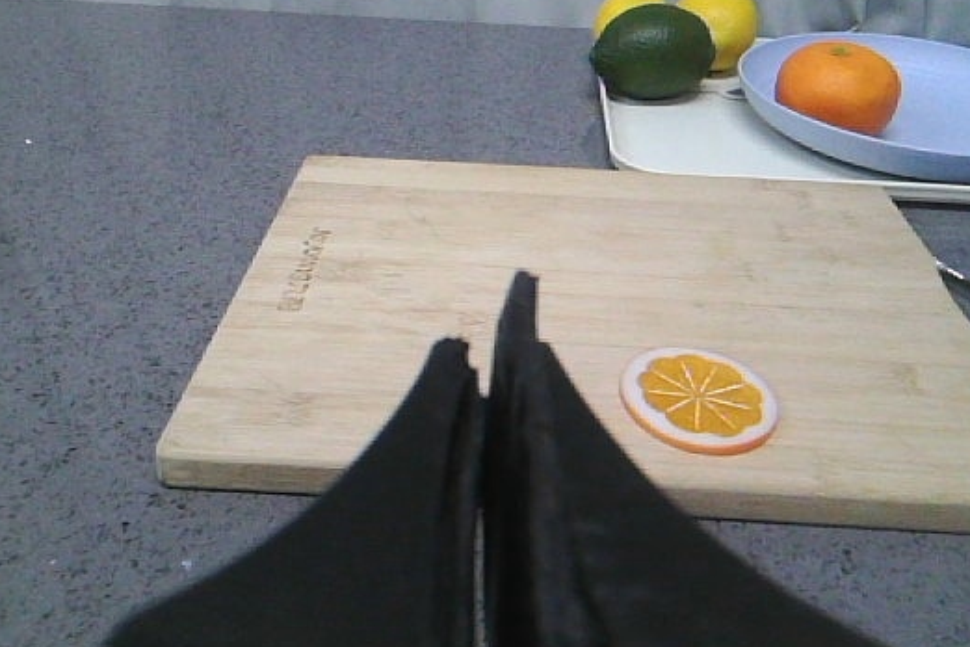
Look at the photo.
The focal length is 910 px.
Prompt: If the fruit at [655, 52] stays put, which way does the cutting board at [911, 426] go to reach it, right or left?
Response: Left

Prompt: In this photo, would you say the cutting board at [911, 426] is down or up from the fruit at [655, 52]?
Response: Down

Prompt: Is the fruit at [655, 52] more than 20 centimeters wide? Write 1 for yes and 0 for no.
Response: 0

